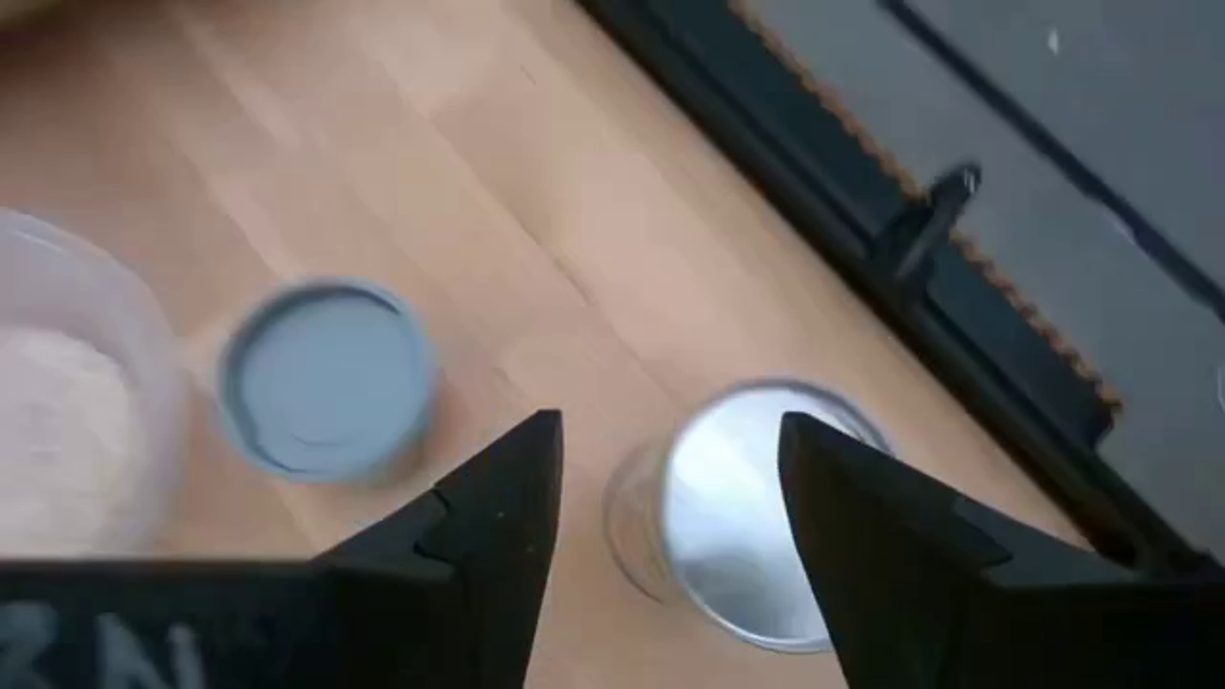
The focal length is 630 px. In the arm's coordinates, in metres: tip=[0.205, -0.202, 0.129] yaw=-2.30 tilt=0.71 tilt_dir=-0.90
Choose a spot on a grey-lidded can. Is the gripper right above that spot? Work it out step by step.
Grey-lidded can: at (695, 510)
Going straight down, the gripper lands at: (589, 510)
Offset right in the image ≈ 0.017 m
Offset up in the image ≈ -0.007 m
Image right, in the arm's axes = (cos(yaw), sin(yaw)) = (cos(-2.30), sin(-2.30)) = (-0.666, -0.746)
Image up, in the arm's axes = (-sin(yaw), cos(yaw)) = (0.746, -0.666)
Move = offset right × image right + offset up × image up = 0.017 × (-0.666, -0.746) + (-0.007) × (0.746, -0.666) = (-0.017, -0.008) m
New position = tip + move = (0.205, -0.202) + (-0.017, -0.008) = (0.188, -0.210) m
Length of the move = √((-0.017)² + (-0.008)²) = 0.019 m
Lined up (within 0.02 m)? 0.019 < 0.02, so yes
